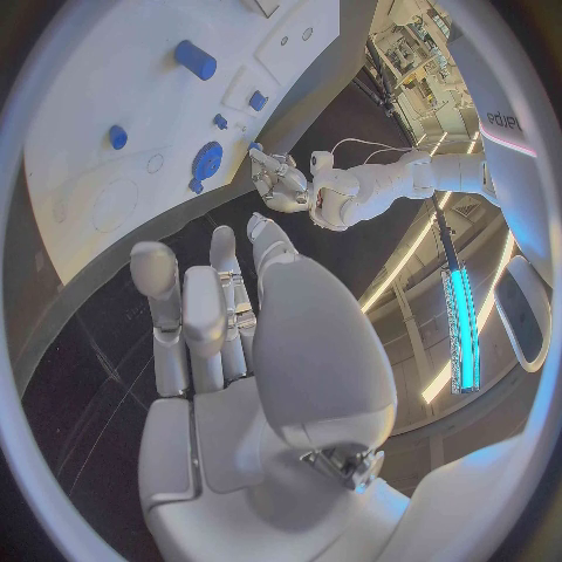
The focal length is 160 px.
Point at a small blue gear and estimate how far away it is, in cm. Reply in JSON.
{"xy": [207, 160], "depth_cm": 21.2}
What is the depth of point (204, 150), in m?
0.197
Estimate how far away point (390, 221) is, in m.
1.142
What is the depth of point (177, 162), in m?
0.172
